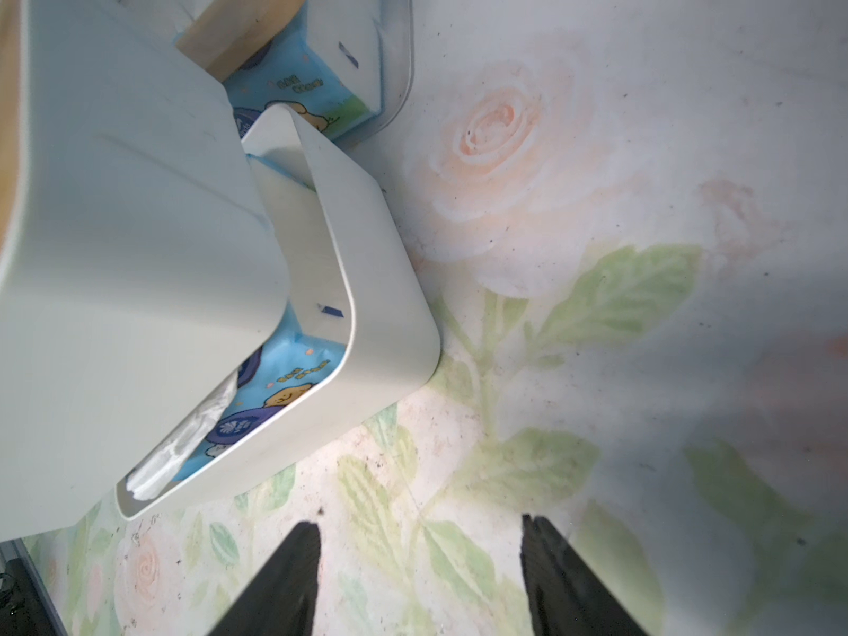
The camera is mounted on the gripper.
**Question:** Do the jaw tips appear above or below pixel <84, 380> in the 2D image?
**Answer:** below

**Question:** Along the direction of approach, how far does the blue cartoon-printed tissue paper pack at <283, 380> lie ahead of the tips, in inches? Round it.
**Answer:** 2

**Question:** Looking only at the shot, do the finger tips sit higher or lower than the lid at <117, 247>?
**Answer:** lower

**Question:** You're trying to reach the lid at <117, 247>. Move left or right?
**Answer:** left

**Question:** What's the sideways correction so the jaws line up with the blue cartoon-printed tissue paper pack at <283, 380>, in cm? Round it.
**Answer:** 5 left

